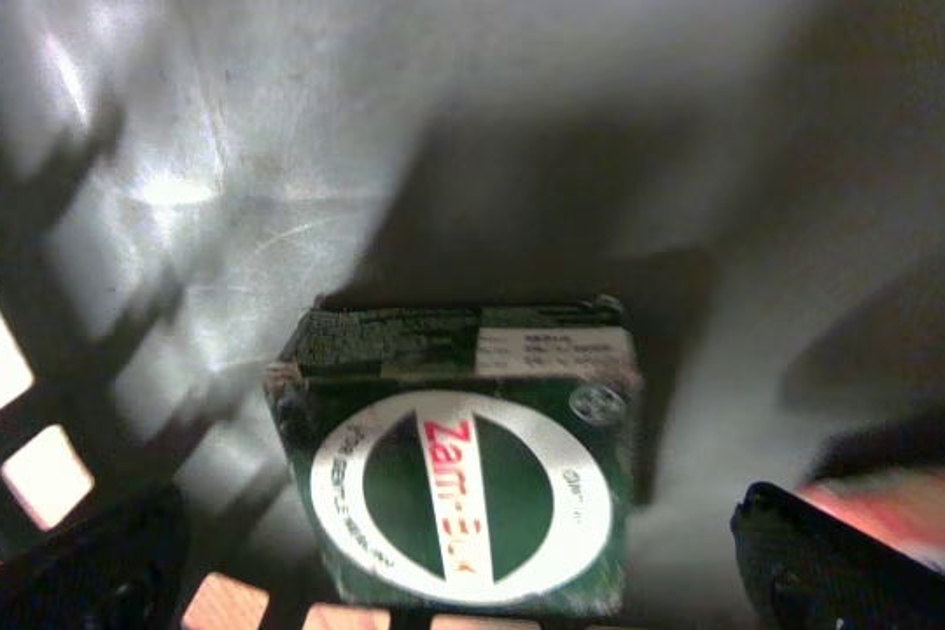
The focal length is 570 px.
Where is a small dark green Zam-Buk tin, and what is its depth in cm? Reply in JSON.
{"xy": [454, 410], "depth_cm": 9.4}
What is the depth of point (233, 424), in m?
0.135
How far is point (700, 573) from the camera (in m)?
0.136
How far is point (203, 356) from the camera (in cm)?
12.5
